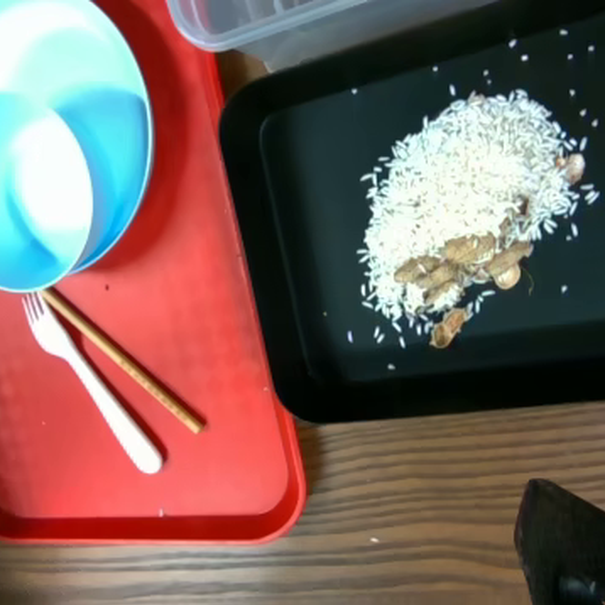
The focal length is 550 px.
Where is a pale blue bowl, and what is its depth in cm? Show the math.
Position in the image: (12, 188)
Opposite edges: (11, 93), (11, 289)
Size in the image = 289 - 93 = 196 px
True size ≈ 12.2 cm
Depth = focal length * true size / size in the image = 550 * 12.2 / 196 = 34.2 cm
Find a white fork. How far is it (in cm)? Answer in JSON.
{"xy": [49, 332], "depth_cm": 39.3}
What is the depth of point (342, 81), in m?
0.291
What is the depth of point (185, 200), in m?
0.343
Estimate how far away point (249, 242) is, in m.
0.302
